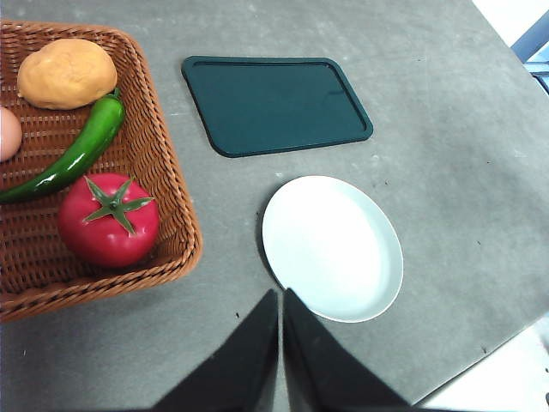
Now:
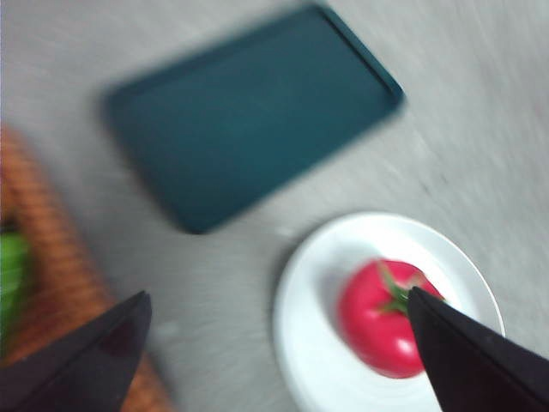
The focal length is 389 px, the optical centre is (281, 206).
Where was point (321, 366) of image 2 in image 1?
[284, 253]
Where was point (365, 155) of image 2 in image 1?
[340, 153]
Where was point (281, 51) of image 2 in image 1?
[302, 78]
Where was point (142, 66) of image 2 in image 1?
[214, 55]
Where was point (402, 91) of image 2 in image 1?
[372, 127]
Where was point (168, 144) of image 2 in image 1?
[220, 101]
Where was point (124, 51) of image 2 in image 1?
[204, 43]
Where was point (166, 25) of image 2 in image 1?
[234, 39]
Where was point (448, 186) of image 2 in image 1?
[387, 188]
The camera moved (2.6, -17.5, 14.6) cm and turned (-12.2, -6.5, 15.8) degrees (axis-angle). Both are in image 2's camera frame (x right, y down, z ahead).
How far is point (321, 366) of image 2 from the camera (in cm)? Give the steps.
Match in image 1: (284, 253)
Lens distortion: small
Without the rotation = (284, 253) rotated by (12.2, 6.5, -15.8) degrees = (329, 162)
Shift in y = 162 - 366 = -204 px
Pixels from centre = 162 - 206 = -44 px
Depth = (focal length * move down - pixels from centre * move ahead) / shift = (389 * (-17.5) - (-44) * 14.6) / (-204) = (-6807.5 - (-642.4)) / (-204) = -6165.1 / (-204) = 30.2 cm
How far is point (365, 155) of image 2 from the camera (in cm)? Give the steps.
Match in image 1: (340, 153)
Lens distortion: small
Without the rotation = (340, 153) rotated by (12.2, 6.5, -15.8) degrees = (360, 41)
Shift in y = 41 - 155 = -114 px
Pixels from centre = 41 - 206 = -165 px
Depth = (focal length * move down - pixels from centre * move ahead) / shift = (389 * (-17.5) - (-165) * 14.6) / (-114) = (-6807.5 - (-2409)) / (-114) = -4398.5 / (-114) = 38.6 cm
